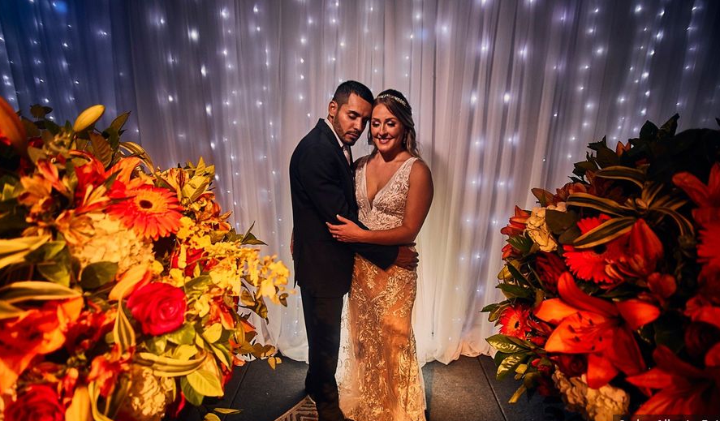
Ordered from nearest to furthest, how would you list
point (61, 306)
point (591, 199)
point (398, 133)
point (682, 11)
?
point (61, 306), point (591, 199), point (398, 133), point (682, 11)

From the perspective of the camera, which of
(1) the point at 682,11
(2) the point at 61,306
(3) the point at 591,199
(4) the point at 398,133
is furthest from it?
(1) the point at 682,11

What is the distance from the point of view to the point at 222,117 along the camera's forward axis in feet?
7.69

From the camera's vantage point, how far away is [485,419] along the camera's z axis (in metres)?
2.01

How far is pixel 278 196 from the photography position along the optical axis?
7.99 feet

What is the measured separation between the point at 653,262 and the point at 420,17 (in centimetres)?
193

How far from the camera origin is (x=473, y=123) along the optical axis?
2.30 meters

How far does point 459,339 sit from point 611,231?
84.0 inches

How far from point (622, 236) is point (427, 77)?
5.71 feet

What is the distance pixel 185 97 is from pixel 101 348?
2.10 meters

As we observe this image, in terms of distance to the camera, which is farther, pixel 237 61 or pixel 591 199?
pixel 237 61

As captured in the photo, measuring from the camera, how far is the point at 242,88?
2296 millimetres

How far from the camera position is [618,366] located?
24.5 inches

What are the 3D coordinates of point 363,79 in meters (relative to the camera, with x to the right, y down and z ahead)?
(0.02, -0.79, 2.19)

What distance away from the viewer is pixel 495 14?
2120mm

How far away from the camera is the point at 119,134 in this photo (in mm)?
790

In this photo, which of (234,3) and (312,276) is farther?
(234,3)

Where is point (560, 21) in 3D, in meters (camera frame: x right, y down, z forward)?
(1.18, -1.11, 2.13)

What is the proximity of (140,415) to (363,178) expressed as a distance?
141 cm

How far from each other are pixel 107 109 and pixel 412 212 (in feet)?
7.00

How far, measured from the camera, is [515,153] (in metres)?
2.36

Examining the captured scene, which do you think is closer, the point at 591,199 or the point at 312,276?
the point at 591,199

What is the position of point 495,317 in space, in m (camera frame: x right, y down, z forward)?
(0.35, 0.28, 0.94)
